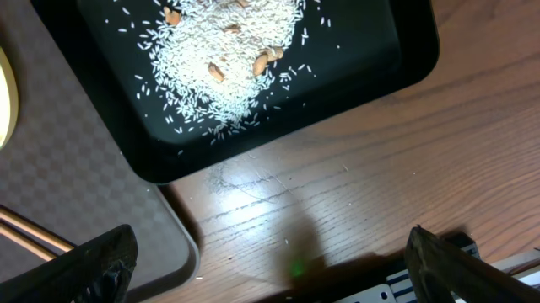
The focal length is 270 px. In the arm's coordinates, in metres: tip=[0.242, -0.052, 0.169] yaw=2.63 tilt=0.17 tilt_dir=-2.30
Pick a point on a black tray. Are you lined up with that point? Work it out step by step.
Black tray: pixel (383, 29)
Where the gripper would land: (262, 145)
Offset right in the image ≈ 0.109 m
Offset up in the image ≈ 0.100 m
Image right, in the arm's axes = (cos(yaw), sin(yaw)) = (cos(2.63), sin(2.63)) = (-0.872, 0.490)
Image up, in the arm's axes = (-sin(yaw), cos(yaw)) = (-0.490, -0.872)
Move = offset right × image right + offset up × image up = 0.109 × (-0.872, 0.490) + 0.100 × (-0.490, -0.872) = (-0.144, -0.034) m
Target = tip + move = (0.242, -0.052) + (-0.144, -0.034) = (0.098, -0.086) m
Length of the move = √((-0.144)² + (-0.034)²) = 0.148 m
Lined up (within 0.02 m)? 0.148 ≥ 0.02, so no
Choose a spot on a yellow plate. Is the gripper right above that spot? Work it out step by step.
Yellow plate: pixel (12, 108)
Where the gripper would land: (262, 145)
Offset right in the image ≈ -0.232 m
Offset up in the image ≈ 0.029 m
Image right, in the arm's axes = (cos(yaw), sin(yaw)) = (cos(2.63), sin(2.63)) = (-0.872, 0.490)
Image up, in the arm's axes = (-sin(yaw), cos(yaw)) = (-0.490, -0.872)
Move = offset right × image right + offset up × image up = -0.232 × (-0.872, 0.490) + 0.029 × (-0.490, -0.872) = (0.188, -0.139) m
Target = tip + move = (0.242, -0.052) + (0.188, -0.139) = (0.430, -0.191) m
Length of the move = √(0.188² + (-0.139)²) = 0.234 m
Lined up (within 0.02 m)? 0.234 ≥ 0.02, so no
